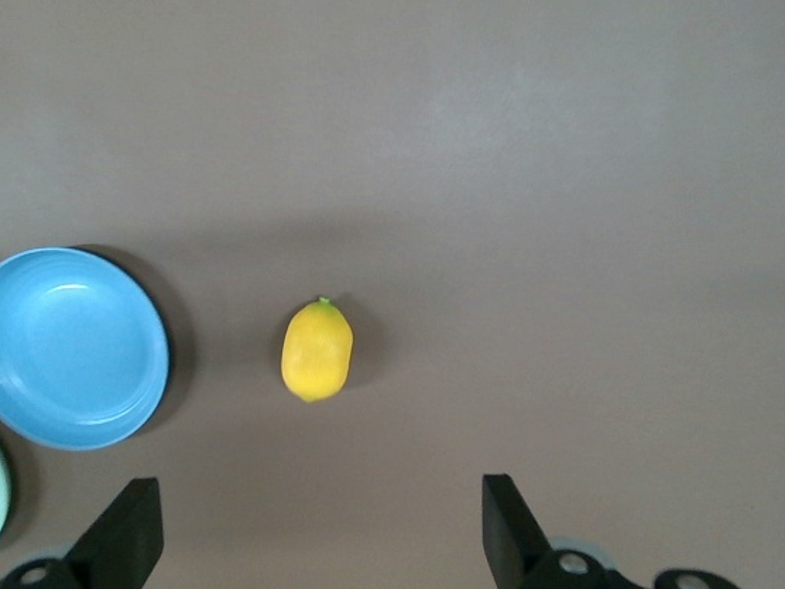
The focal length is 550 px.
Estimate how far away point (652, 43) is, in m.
0.452
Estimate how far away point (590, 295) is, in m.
0.493
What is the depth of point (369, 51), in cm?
47.0
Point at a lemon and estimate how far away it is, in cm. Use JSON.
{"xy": [316, 353], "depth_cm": 46.3}
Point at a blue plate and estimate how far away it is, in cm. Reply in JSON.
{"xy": [65, 339], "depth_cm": 53.0}
